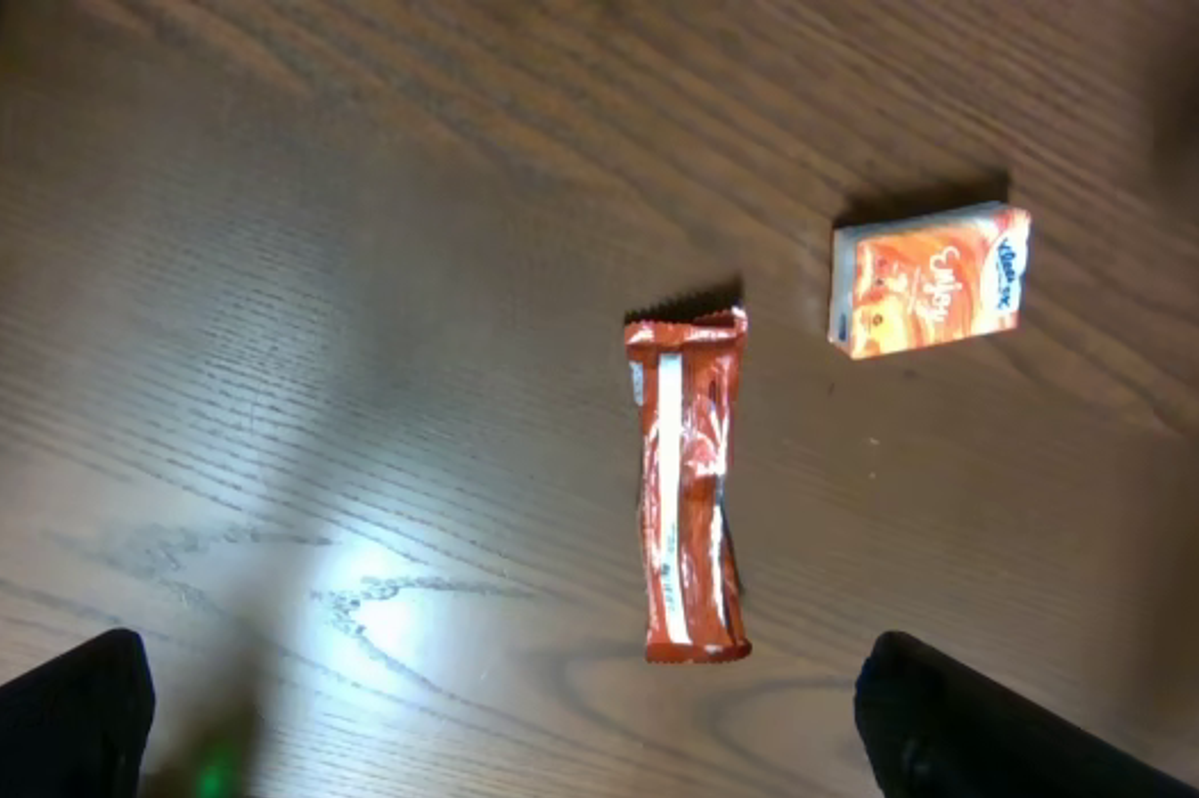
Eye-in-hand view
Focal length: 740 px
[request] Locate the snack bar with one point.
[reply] <689, 493>
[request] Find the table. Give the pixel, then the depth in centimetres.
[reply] <338, 343>, 31.4 cm
